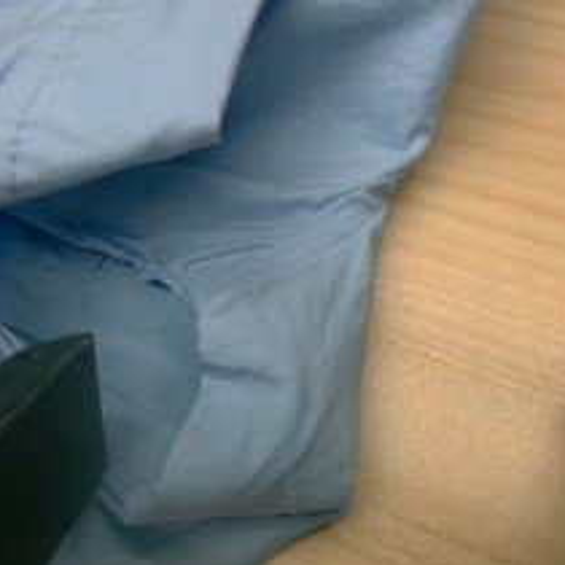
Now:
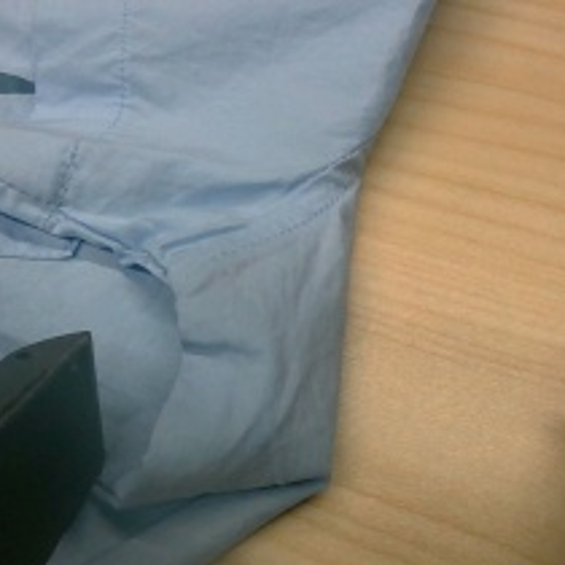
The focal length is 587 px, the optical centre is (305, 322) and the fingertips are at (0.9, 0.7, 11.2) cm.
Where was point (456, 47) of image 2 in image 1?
[497, 56]
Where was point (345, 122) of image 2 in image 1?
[383, 138]
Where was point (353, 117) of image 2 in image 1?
[392, 132]
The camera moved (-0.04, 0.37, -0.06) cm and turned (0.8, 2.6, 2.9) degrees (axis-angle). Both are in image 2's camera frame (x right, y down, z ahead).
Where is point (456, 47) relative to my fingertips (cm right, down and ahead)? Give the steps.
Match in image 1: (497, 56)
Lens distortion: small
With the camera's turn undone = (497, 56) rotated by (-0.8, -2.6, -2.9) degrees = (454, 61)
Shift in y = 61 − 47 = 14 px
Pixels from centre = 61 − 322 = -261 px
Depth = (focal length × move down − pixels from centre × move ahead) ÷ shift = (587 × 0.37 − (-261) × (-0.06)) ÷ 14 = (217.19 − 15.66) ÷ 14 = 201.53 ÷ 14 = 14.4 cm
Right of the camera = (x − centre x) × depth ÷ focal length = (456 − 305) × 14.4 ÷ 587 = 3.7 cm
Down from the camera = (y − centre y) × depth ÷ focal length = (47 − 322) × 14.4 ÷ 587 = -6.7 cm
Offset = (right, down, depth) − fingertips = (3.7, -6.7, 14.4) − (0.9, 0.7, 11.2) = (2.8, -7.4, 3.2) cm
Between the fingers? no
